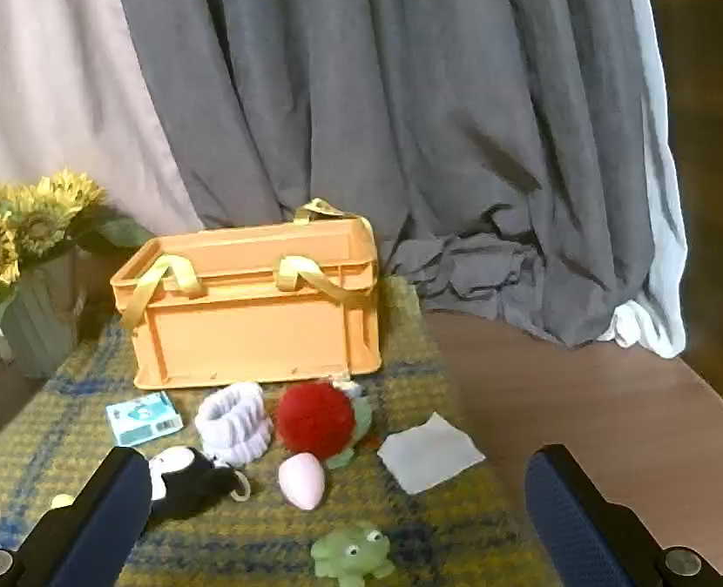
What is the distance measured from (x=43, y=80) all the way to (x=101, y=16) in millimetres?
130

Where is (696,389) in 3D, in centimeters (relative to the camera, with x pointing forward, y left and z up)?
(53.2, -39.2, -11.0)

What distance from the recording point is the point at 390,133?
70.7 cm

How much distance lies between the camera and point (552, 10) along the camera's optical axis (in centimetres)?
50.9

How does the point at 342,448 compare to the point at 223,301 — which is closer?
the point at 342,448

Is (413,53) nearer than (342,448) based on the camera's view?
No

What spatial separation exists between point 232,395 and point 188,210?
0.420 metres

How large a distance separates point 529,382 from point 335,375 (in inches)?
8.64

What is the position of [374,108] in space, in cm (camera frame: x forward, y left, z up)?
(67.9, -1.8, 24.3)

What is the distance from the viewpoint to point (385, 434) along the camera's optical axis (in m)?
0.502

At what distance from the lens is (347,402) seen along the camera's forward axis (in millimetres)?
461

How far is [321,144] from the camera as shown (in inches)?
27.58

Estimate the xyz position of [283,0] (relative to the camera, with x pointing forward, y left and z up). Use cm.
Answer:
(64.1, 10.1, 39.5)

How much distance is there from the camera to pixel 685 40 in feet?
1.640

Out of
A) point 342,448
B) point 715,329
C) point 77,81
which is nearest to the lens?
point 342,448

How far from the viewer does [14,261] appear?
515 mm

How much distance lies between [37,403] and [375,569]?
47.5 cm

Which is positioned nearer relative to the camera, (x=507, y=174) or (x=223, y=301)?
(x=223, y=301)

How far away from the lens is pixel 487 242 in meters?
0.766

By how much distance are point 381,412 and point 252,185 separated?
0.373m

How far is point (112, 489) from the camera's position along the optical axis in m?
0.088

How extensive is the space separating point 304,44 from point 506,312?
0.459 metres

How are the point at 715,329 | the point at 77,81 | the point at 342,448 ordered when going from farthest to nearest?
the point at 77,81 > the point at 715,329 > the point at 342,448
